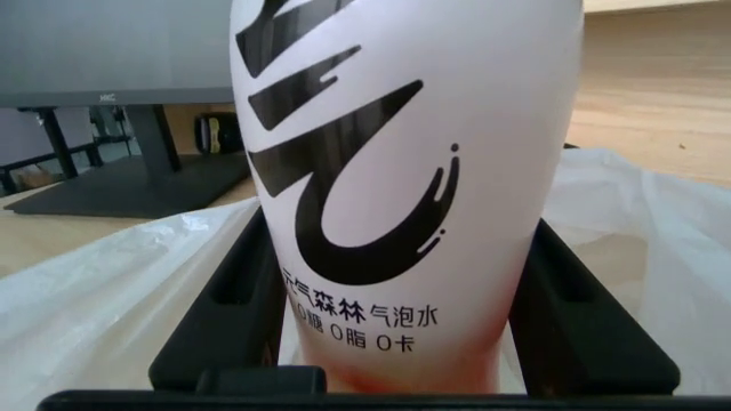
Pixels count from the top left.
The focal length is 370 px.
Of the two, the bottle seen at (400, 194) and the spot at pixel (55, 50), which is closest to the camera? the bottle seen at (400, 194)
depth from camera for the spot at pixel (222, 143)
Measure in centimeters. approx. 55 centimetres
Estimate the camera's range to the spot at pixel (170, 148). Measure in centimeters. approx. 46 centimetres
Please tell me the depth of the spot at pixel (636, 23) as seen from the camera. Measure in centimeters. approx. 32 centimetres
